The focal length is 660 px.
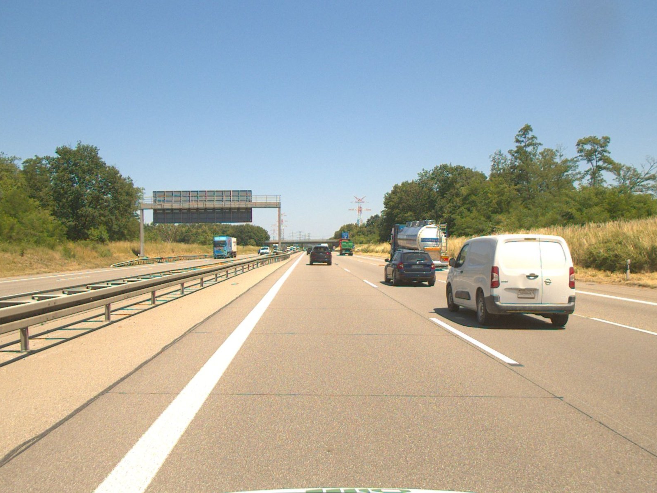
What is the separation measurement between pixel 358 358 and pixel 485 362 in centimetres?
176

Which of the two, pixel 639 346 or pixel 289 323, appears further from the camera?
pixel 289 323

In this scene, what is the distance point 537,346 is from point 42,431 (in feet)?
25.4

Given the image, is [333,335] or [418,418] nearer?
[418,418]

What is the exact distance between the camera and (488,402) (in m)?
6.77

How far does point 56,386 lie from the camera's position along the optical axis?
7.43 m

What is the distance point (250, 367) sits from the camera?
8715 millimetres

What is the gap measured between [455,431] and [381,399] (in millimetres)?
1329

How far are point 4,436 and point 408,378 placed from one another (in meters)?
4.42

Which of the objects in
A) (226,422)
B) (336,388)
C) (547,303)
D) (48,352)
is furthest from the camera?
(547,303)

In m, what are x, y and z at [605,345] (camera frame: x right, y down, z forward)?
(4.52, 1.54, 10.85)

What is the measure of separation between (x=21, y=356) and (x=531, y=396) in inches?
269

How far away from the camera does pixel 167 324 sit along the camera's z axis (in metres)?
13.2

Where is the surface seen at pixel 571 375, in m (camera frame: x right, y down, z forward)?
(3.00, 1.51, 8.23)

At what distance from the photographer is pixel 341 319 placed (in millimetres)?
14548

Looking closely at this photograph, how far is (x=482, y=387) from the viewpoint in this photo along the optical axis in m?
7.38

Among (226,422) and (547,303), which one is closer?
(226,422)

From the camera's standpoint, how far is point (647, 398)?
703 centimetres

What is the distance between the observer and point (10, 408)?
6.32m

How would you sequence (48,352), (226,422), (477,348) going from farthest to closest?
(477,348) → (48,352) → (226,422)

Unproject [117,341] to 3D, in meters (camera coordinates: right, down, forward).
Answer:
(-3.47, 1.48, 10.86)

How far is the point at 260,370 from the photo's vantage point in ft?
27.3

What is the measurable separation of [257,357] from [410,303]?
32.4ft
